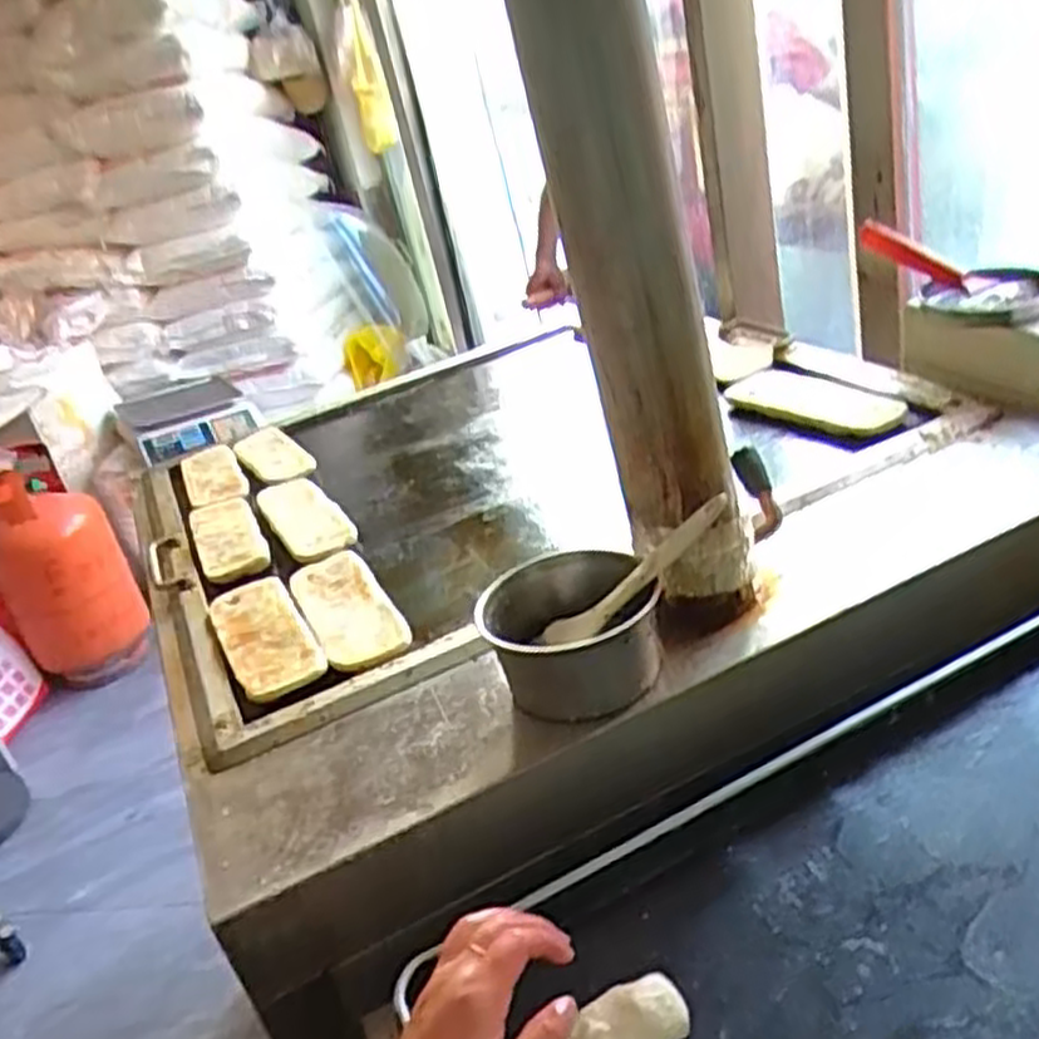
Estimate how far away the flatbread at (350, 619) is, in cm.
87.5
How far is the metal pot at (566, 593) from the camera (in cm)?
72.5
